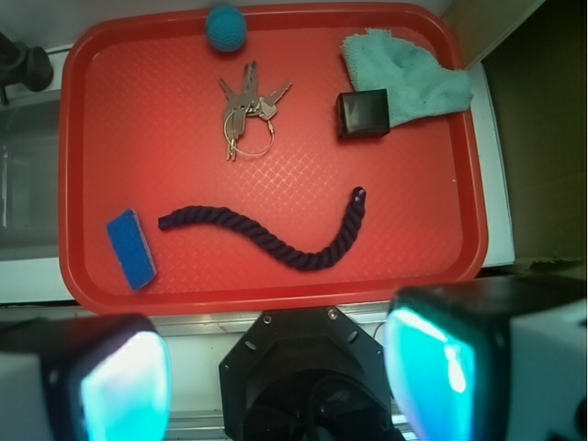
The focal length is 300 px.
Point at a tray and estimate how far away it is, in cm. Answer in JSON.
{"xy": [120, 138], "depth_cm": 29.0}
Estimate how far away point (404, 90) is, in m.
0.284
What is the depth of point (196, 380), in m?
0.277
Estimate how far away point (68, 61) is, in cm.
28.4
